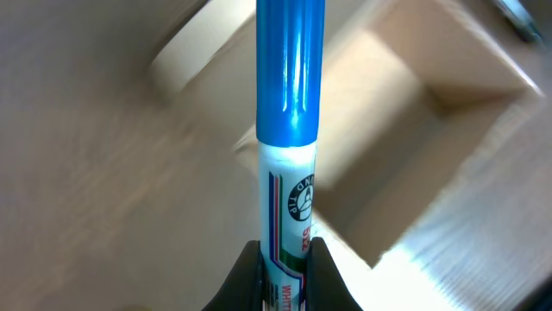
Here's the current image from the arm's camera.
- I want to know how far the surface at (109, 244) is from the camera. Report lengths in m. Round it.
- Estimated at 0.30 m.
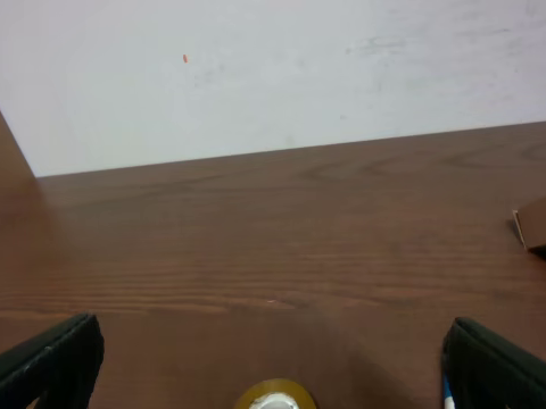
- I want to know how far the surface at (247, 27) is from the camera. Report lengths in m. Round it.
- Estimated at 0.53 m.
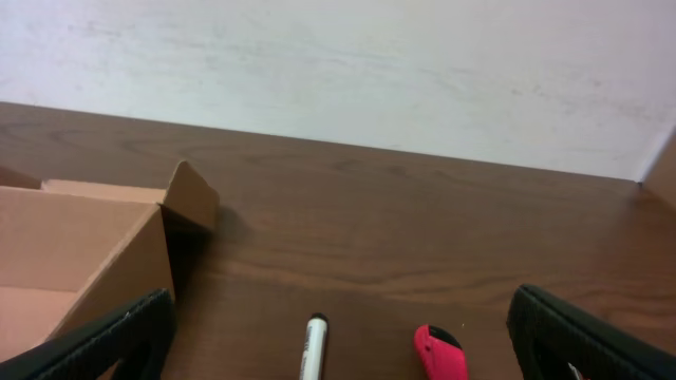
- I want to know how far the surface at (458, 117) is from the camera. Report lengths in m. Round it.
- Estimated at 0.59 m.
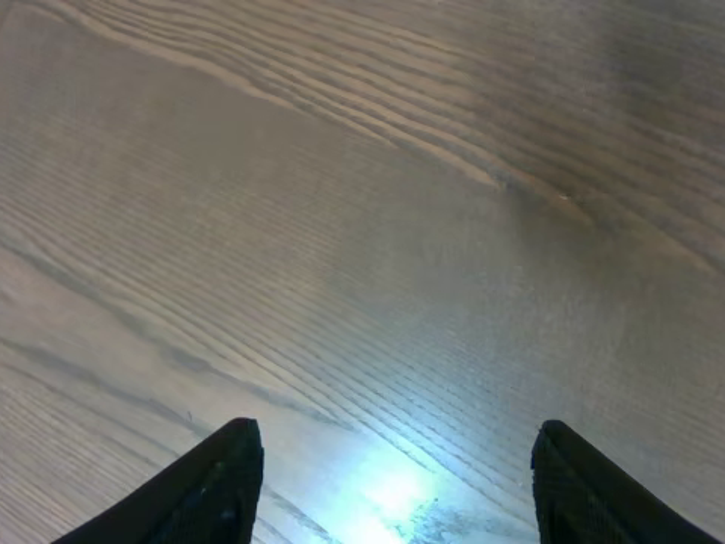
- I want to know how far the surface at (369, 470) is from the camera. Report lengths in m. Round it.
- Estimated at 0.31 m.
